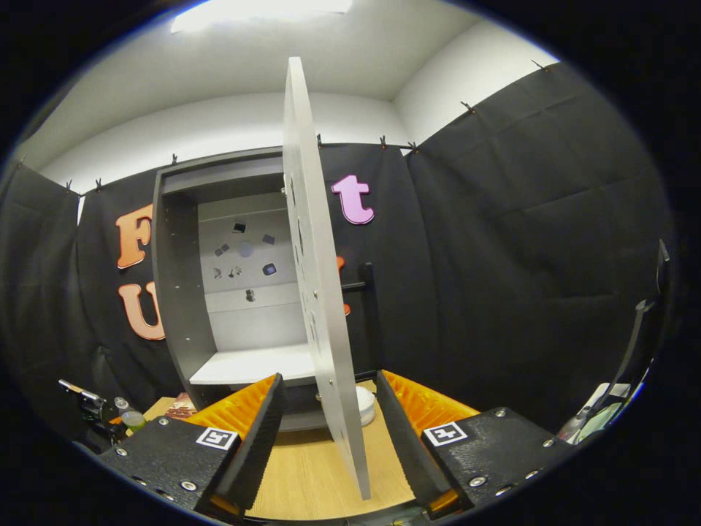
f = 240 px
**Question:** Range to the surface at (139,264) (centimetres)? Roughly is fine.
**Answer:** About 73 centimetres.

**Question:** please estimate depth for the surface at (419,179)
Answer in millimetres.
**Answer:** About 1173 millimetres.

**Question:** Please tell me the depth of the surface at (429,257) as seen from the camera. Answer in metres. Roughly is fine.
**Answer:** About 1.14 metres.

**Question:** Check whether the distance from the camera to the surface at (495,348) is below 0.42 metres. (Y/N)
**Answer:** N.

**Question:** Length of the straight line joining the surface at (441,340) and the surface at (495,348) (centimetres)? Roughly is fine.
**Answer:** About 34 centimetres.

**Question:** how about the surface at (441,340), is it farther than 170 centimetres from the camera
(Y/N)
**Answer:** N.

